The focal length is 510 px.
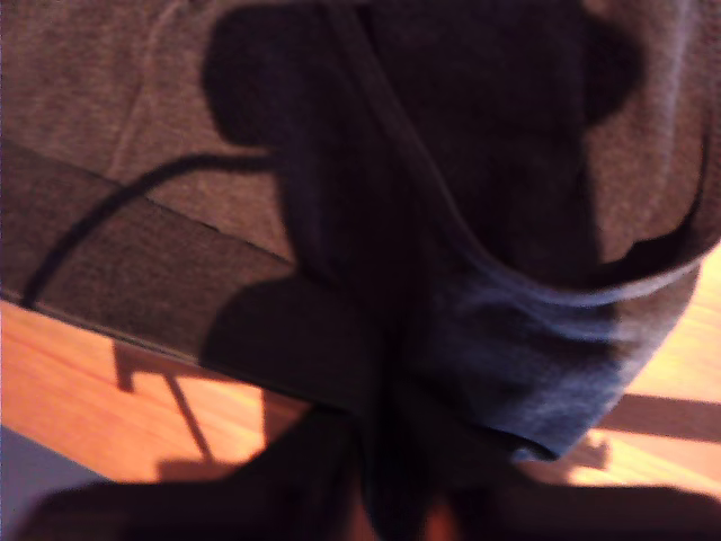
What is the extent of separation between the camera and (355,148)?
0.403 ft

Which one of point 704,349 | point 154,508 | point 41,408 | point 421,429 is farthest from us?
point 41,408

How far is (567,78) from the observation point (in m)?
0.106

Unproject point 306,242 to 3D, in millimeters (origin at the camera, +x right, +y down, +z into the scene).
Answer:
(-15, -7, 131)

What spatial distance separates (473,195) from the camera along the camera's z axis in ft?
0.381

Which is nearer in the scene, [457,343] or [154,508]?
[154,508]

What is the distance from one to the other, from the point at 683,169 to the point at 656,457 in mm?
71

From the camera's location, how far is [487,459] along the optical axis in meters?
0.085

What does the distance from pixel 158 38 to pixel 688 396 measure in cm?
15.6

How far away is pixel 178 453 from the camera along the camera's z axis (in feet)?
0.549

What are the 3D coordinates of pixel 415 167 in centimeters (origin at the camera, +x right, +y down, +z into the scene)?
(1.1, -2.4, 11.8)

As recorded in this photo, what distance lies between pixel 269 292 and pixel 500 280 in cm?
5.7

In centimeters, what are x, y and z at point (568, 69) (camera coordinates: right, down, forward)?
(4.1, -4.1, 10.5)

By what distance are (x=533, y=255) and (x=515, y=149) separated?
24 millimetres

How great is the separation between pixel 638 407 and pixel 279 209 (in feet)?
0.332

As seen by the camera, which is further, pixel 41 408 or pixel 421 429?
pixel 41 408

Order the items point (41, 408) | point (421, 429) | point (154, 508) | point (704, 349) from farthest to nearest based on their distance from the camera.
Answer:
point (41, 408), point (704, 349), point (421, 429), point (154, 508)

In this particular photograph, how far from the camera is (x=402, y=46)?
114 mm

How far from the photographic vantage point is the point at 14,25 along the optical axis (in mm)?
134

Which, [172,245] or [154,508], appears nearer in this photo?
[154,508]

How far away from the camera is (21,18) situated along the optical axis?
13.4 centimetres

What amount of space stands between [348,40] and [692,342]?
0.345ft

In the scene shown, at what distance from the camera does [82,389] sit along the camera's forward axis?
0.558 feet
